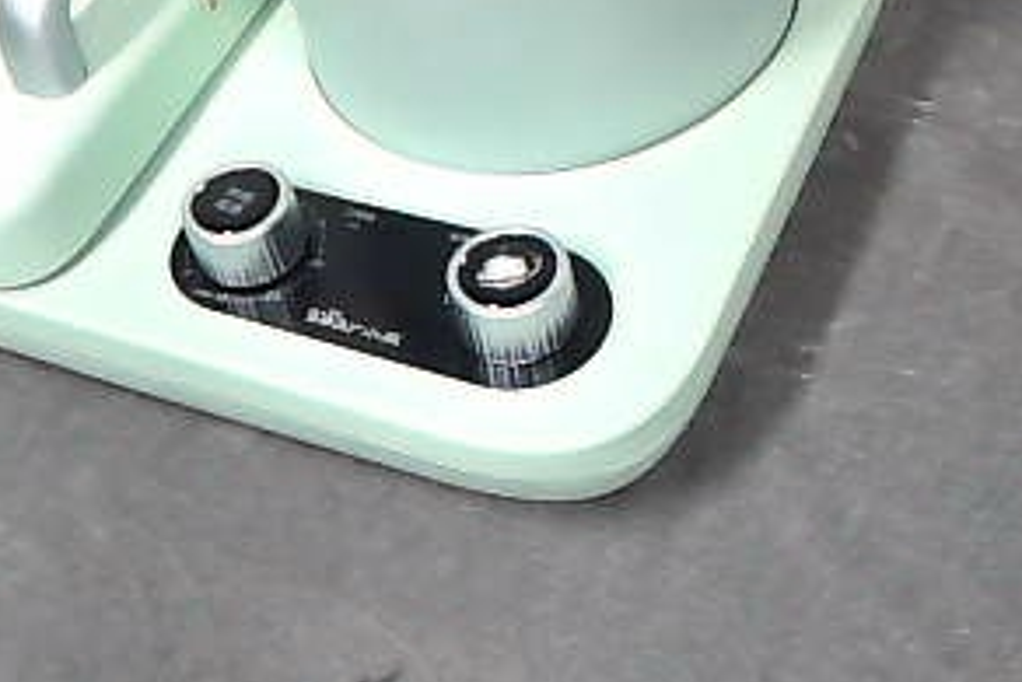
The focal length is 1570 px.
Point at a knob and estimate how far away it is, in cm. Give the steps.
Position in the image: (246, 218)
Edges: (218, 173), (273, 282)
Span in the image = √((273 - 218)² + (282 - 173)²) = 122 px
Real span ≈ 3.6 cm
Distance from the camera = focal length · real span / span in the image = 1570 · 3.6 / 122 = 46.3 cm
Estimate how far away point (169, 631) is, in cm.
45.5
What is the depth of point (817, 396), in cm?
45.6
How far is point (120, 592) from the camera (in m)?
0.467
